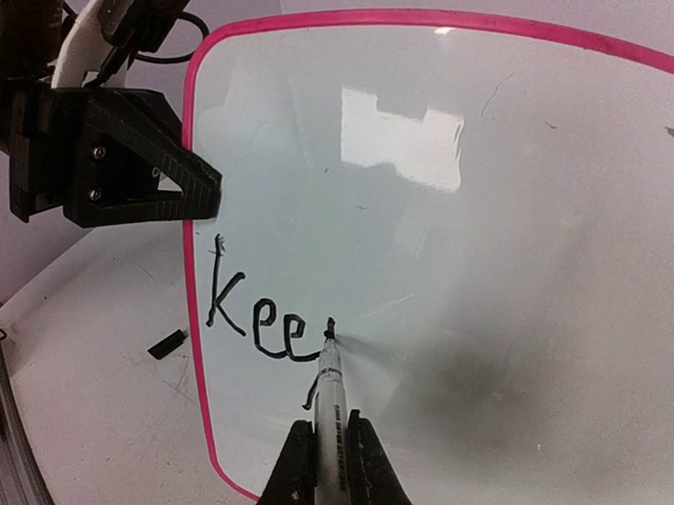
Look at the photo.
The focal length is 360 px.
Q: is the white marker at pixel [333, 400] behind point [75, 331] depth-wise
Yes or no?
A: No
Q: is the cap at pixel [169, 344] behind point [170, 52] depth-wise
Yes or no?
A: No
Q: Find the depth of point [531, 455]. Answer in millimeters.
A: Around 121 millimeters.
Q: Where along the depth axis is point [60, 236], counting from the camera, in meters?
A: 0.506 meters, roughly.
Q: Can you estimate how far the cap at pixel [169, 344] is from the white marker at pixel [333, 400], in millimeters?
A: I'd say 296 millimeters.
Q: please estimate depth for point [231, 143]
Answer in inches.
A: Its depth is about 5.4 inches.
